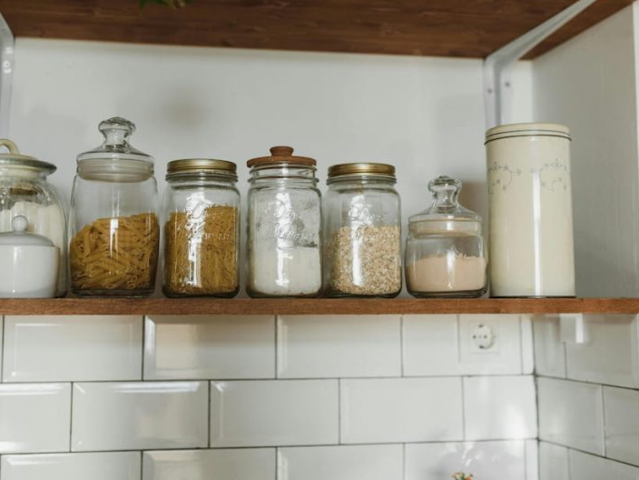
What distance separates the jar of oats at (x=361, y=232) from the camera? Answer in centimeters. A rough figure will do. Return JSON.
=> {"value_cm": 169}
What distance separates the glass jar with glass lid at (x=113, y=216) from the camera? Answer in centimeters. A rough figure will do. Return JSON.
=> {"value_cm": 166}
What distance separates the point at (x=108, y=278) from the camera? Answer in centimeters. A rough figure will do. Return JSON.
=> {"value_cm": 162}
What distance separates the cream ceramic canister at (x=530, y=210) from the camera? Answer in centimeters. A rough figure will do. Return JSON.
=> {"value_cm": 172}
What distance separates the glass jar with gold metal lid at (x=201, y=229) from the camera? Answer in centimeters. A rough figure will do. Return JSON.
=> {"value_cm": 165}
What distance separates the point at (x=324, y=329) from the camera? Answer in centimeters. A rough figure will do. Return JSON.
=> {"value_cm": 191}
